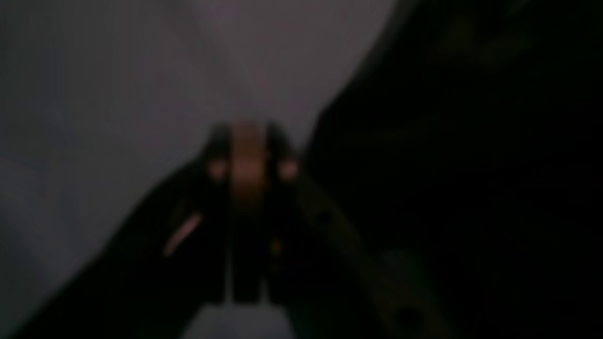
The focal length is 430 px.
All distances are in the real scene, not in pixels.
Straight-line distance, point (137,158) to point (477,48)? About 18.1 centimeters.
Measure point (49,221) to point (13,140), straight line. About 4.3 centimeters.
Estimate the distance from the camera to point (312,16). About 22.0 centimeters.
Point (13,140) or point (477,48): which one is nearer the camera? Point (13,140).
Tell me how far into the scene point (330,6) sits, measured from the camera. About 22.2 centimeters.
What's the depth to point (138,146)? About 20.5 centimeters.
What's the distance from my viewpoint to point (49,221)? About 19.7 centimeters.
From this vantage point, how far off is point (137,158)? About 20.6 centimeters.
